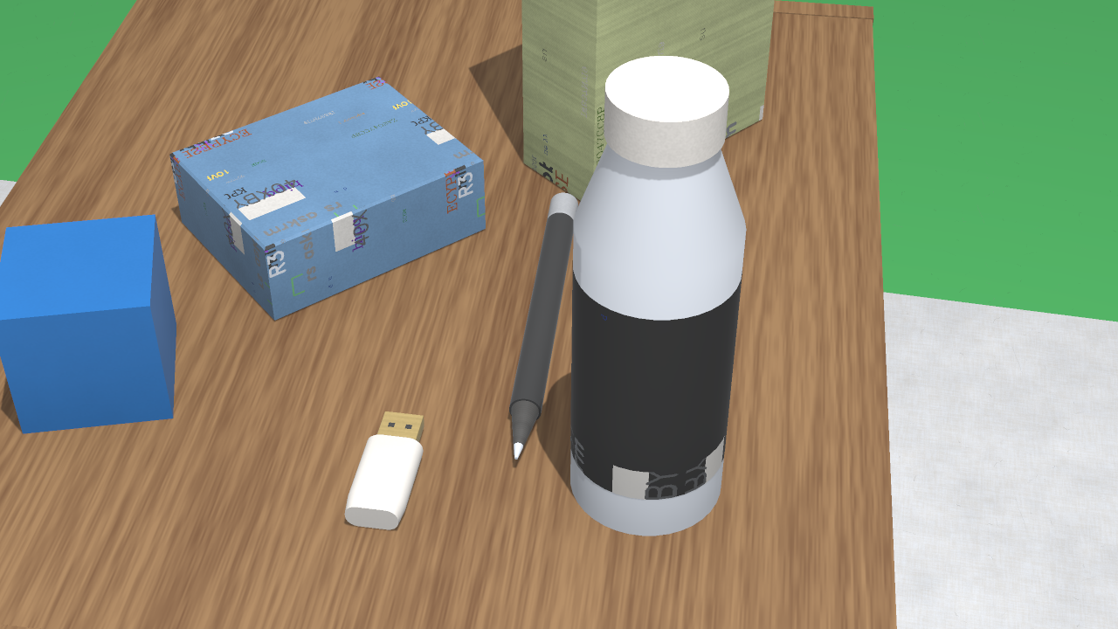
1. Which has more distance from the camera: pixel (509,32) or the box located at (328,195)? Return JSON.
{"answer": "pixel (509,32)"}
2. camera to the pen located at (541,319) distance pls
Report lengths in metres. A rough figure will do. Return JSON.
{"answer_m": 0.52}
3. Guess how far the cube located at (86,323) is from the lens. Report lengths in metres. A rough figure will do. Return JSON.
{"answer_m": 0.47}
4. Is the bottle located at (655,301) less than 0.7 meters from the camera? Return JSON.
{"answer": true}
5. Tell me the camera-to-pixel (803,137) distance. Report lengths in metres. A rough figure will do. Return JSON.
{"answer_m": 0.62}
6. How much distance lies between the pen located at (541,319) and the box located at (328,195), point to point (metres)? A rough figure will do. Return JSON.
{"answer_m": 0.08}
